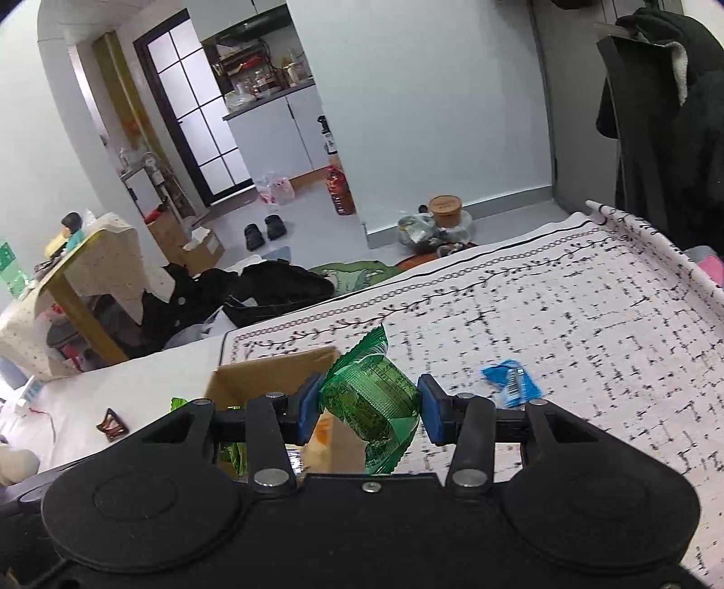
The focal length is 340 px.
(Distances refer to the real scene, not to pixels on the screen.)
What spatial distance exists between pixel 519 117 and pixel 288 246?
51.34 inches

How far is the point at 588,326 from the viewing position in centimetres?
32.8

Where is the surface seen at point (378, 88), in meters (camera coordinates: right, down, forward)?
(0.026, -0.800, 1.117)

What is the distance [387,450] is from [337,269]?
4.397 ft

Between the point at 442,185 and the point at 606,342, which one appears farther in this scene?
the point at 442,185

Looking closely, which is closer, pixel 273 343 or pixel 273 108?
pixel 273 343

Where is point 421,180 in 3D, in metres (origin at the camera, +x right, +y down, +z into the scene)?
(0.209, -0.496, 1.362)

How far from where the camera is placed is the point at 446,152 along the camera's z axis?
1285mm

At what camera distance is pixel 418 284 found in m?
0.485

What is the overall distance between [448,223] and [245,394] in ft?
3.655

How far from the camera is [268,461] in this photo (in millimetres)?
61

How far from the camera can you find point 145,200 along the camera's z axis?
2.227 metres

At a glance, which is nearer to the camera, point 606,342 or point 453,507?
point 453,507

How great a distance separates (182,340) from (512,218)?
150.2cm

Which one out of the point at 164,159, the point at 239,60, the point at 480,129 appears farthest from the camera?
the point at 164,159

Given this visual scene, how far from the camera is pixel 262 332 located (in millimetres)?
518

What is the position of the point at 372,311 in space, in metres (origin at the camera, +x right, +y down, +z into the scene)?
(0.000, 0.019, 0.482)

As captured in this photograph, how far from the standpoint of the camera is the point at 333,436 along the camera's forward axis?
244 millimetres

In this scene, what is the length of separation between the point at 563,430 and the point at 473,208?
145.6cm

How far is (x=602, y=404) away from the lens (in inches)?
10.42

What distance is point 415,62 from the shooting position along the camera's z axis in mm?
1048

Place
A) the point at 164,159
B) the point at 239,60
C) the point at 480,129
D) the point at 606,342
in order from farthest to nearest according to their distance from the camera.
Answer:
the point at 164,159
the point at 239,60
the point at 480,129
the point at 606,342

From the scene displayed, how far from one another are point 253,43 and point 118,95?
1.368m
